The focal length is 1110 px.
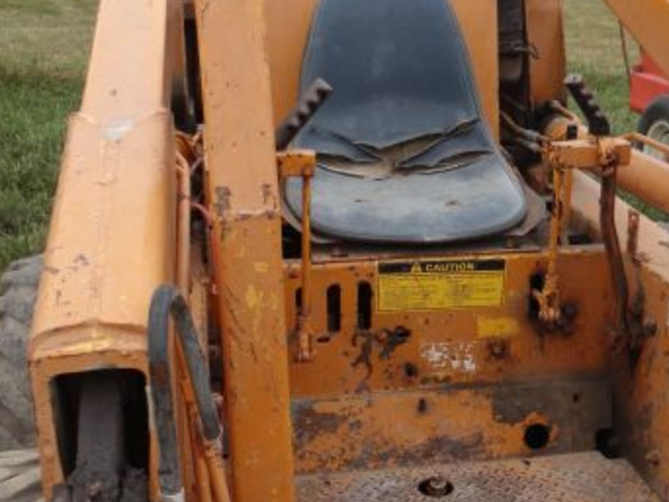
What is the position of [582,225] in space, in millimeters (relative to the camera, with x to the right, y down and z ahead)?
(704, -72, 3094)

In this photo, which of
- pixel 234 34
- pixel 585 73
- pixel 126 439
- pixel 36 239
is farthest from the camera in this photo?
pixel 585 73

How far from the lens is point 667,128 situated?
580 centimetres

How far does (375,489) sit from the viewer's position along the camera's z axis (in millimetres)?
2687

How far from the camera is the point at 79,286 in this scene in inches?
61.1

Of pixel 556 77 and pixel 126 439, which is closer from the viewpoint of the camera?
pixel 126 439

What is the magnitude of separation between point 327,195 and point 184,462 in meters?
1.29

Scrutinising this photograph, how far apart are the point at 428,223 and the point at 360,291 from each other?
0.82 feet

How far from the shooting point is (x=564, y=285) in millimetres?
2750

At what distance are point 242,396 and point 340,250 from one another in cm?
86

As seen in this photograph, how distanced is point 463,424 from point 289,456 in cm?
85

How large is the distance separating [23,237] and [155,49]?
3424mm

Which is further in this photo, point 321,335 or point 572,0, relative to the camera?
point 572,0

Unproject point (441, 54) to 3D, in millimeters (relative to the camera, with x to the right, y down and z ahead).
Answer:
(311, -573, 3215)

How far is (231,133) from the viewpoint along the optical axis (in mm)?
1913

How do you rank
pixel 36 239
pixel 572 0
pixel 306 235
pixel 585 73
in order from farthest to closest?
pixel 572 0
pixel 585 73
pixel 36 239
pixel 306 235

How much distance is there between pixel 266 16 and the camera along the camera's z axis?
3206 mm

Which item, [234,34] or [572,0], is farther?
[572,0]

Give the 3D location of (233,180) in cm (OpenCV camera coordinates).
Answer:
(-17, -12, 190)

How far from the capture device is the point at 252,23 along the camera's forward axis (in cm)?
196

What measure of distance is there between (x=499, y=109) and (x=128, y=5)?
164 centimetres

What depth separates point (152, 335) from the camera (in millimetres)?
1451

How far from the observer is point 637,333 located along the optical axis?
2.65 metres
